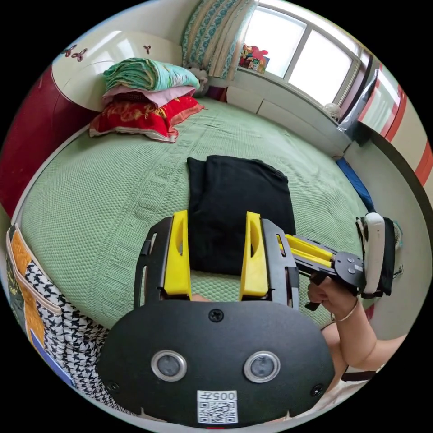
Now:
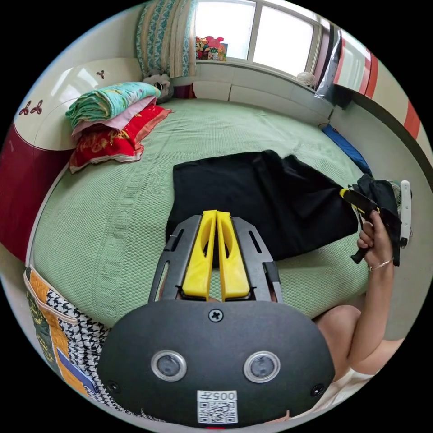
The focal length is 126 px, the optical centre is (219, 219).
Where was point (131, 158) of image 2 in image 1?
[164, 138]
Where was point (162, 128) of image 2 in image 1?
[197, 120]
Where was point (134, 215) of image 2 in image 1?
[168, 197]
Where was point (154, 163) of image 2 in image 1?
[191, 150]
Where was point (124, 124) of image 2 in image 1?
[163, 103]
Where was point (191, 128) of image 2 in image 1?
[226, 129]
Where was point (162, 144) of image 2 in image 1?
[198, 135]
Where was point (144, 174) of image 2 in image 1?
[181, 157]
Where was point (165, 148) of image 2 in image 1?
[202, 139]
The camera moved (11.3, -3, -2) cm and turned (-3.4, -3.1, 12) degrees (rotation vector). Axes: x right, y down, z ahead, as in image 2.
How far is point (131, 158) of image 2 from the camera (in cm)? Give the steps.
In image 1: (164, 138)
Lens distortion: too large to triangulate
Depth ≈ 40.9 cm
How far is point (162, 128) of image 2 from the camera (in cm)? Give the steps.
In image 1: (197, 120)
Lens distortion: too large to triangulate
Depth ≈ 56.5 cm
